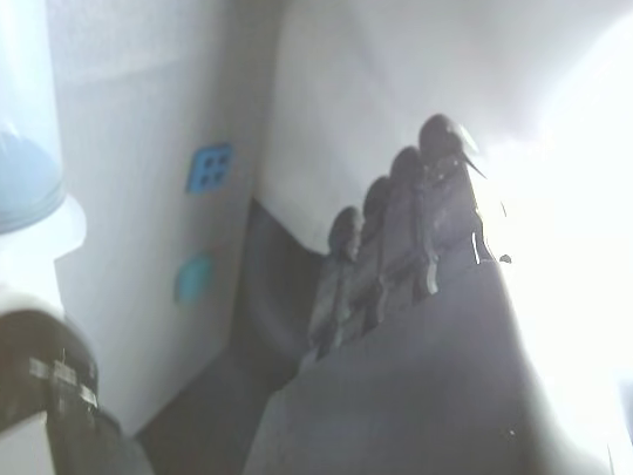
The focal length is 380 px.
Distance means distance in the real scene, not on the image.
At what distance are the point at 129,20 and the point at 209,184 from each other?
0.169 meters

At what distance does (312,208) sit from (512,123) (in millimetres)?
224

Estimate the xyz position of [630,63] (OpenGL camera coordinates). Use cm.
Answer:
(22.6, 12.6, -26.0)

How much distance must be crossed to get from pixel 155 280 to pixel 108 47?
23.5 centimetres

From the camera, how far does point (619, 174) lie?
298mm

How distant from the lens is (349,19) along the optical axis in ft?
1.100

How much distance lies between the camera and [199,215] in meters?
0.412

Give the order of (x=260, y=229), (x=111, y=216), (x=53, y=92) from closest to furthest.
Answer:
(x=53, y=92)
(x=111, y=216)
(x=260, y=229)

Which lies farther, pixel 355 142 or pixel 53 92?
pixel 355 142

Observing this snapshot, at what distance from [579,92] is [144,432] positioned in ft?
2.287

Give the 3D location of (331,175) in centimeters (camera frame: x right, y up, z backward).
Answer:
(1.6, 6.6, -41.4)

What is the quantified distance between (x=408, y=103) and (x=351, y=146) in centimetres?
7.0

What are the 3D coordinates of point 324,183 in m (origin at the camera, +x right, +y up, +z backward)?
(0.009, 0.059, -0.424)

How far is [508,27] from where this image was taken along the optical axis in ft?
0.940

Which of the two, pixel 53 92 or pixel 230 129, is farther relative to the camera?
pixel 230 129

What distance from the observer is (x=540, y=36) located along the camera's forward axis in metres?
0.280

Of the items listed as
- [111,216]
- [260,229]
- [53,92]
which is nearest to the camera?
[53,92]

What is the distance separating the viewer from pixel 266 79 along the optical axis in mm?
377

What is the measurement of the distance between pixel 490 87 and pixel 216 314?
0.463 metres

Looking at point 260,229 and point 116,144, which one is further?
point 260,229

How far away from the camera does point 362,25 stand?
0.333 meters

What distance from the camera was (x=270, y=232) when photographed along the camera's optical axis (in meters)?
0.498

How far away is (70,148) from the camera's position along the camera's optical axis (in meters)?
0.255
